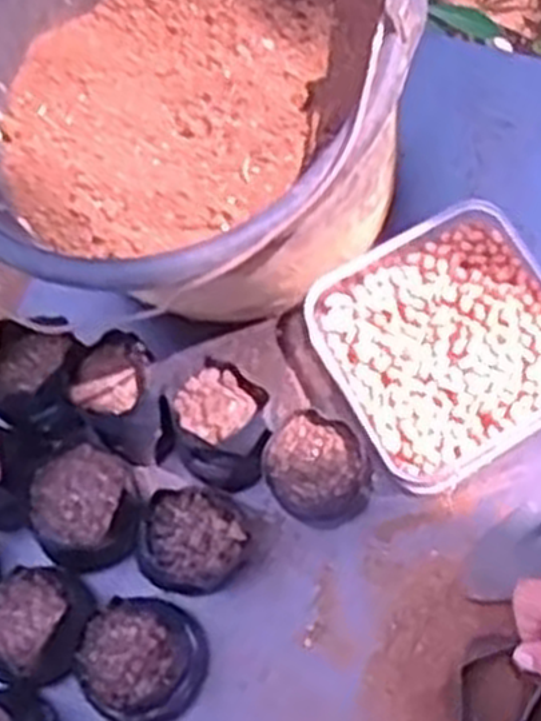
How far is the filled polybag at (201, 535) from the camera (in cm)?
64.7
